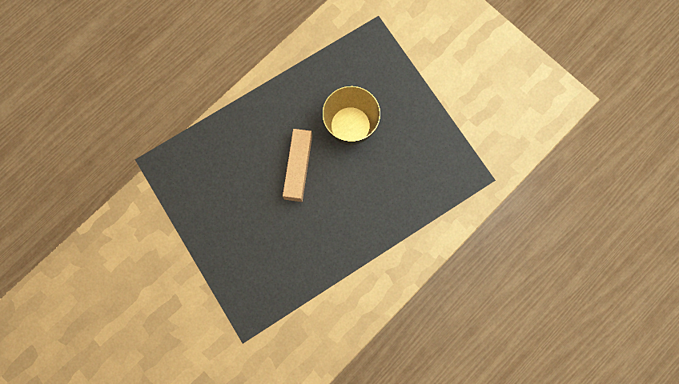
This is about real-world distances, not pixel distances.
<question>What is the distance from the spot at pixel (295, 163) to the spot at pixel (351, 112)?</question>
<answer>165 mm.</answer>
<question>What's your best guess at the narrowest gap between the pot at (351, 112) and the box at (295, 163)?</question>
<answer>30 mm.</answer>
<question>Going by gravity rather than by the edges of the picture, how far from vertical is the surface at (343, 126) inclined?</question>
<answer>90 degrees.</answer>
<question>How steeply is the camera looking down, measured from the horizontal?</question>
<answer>79 degrees.</answer>
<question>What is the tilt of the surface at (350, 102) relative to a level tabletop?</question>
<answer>73 degrees.</answer>
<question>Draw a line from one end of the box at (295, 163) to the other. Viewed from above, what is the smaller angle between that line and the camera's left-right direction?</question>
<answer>82 degrees.</answer>
